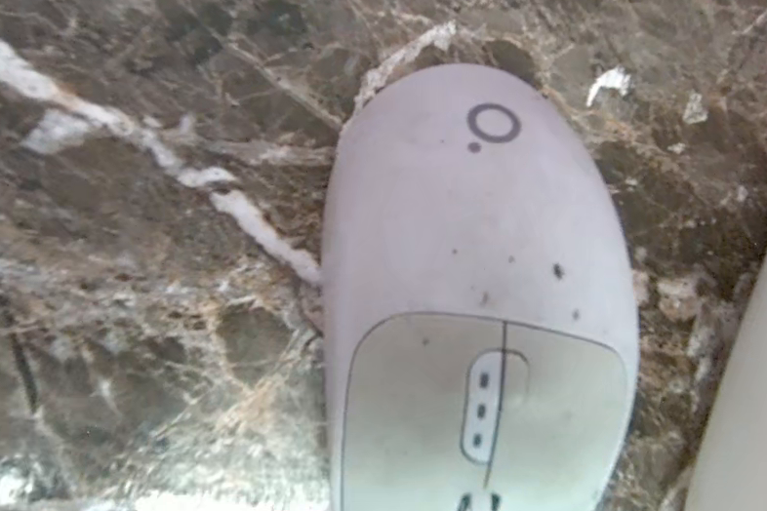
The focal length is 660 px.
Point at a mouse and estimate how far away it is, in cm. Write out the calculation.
Position in the image: (476, 256)
Opposite edges: (325, 328), (638, 321)
Size in the image = √((638 - 325)² + (328 - 321)²) = 313 px
Real size ≈ 6.1 cm
Depth = focal length × real size / size in the image = 660 × 6.1 / 313 = 12.9 cm
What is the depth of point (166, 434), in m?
0.148
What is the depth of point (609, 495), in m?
0.170
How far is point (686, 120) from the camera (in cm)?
16.7
